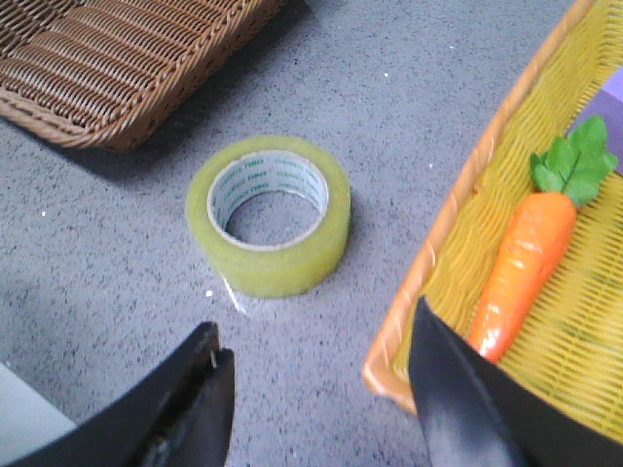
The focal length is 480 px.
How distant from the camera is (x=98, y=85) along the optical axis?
43.3cm

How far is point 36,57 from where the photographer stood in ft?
1.487

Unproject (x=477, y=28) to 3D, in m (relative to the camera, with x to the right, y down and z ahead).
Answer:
(0.166, -0.190, 0.474)

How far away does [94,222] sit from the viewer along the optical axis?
0.372 meters

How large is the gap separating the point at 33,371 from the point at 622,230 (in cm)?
41.4

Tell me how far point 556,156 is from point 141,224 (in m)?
0.308

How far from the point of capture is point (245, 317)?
1.082ft

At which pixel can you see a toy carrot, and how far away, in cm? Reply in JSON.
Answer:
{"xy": [522, 257], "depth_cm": 30.1}

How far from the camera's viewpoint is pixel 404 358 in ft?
0.836

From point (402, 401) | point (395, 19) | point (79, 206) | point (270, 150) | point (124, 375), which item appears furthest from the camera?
point (395, 19)

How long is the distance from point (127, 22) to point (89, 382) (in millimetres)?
345

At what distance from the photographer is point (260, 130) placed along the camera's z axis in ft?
1.367

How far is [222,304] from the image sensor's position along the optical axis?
1.100 feet

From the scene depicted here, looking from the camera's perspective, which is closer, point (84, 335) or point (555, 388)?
point (555, 388)

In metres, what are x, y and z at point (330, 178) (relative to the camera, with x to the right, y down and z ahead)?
(0.015, -0.030, 0.329)

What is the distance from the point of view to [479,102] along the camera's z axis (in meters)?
0.424

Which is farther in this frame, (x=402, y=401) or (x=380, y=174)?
(x=380, y=174)

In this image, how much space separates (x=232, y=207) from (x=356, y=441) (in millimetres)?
185
